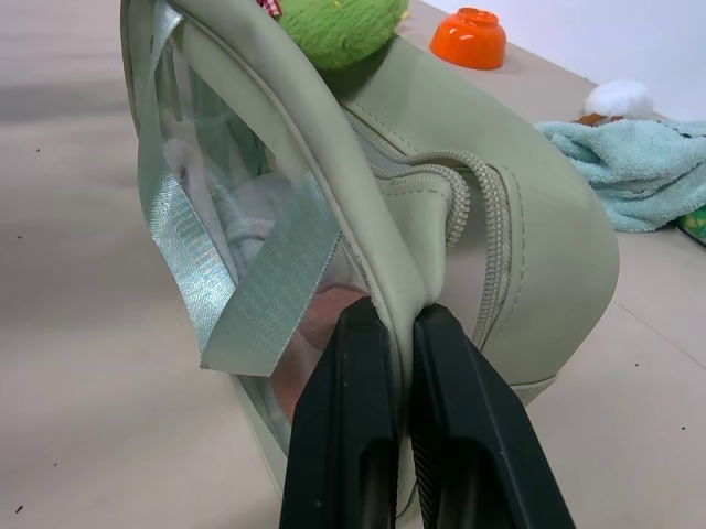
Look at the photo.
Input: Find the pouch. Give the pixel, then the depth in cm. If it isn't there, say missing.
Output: (519, 252), 9.6 centimeters
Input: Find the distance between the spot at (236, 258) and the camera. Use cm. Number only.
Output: 19.1
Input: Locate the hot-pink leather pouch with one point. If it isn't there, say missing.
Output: missing
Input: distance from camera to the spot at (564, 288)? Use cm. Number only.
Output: 10.2
